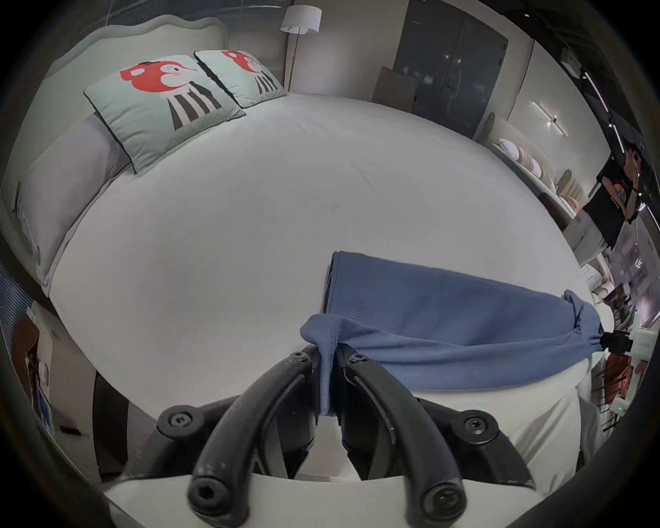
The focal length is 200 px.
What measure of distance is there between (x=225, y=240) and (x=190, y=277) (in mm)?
53

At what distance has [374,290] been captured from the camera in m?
0.16

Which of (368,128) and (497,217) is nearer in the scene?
(497,217)

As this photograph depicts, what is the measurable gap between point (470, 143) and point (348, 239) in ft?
3.96

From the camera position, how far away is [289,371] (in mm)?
75

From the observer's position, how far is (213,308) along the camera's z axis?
0.14 metres

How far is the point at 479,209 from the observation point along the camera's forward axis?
30.4 cm

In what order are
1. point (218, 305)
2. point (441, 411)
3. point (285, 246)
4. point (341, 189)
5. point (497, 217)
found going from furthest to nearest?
point (497, 217) → point (341, 189) → point (285, 246) → point (218, 305) → point (441, 411)

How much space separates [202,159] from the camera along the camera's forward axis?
0.935 ft

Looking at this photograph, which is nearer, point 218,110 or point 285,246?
point 285,246

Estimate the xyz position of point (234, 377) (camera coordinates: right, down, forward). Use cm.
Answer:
(-7.1, 8.4, 11.7)

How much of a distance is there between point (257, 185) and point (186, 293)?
0.17m

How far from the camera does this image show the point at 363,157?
33.3 centimetres

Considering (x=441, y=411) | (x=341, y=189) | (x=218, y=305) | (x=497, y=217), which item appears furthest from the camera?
(x=497, y=217)

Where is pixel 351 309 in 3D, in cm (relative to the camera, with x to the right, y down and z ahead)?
(1.7, 3.7, 15.4)

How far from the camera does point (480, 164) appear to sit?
53.5cm

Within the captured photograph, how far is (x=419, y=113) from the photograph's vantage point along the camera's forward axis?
198.8 centimetres

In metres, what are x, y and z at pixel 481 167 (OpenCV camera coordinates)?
(0.550, -0.352, 0.514)

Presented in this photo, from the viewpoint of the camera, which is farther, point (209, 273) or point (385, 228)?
point (385, 228)

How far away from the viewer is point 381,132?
475 millimetres

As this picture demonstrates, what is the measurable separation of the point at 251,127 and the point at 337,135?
0.749 feet

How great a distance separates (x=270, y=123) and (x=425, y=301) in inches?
21.82

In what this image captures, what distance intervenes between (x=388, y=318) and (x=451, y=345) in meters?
0.06
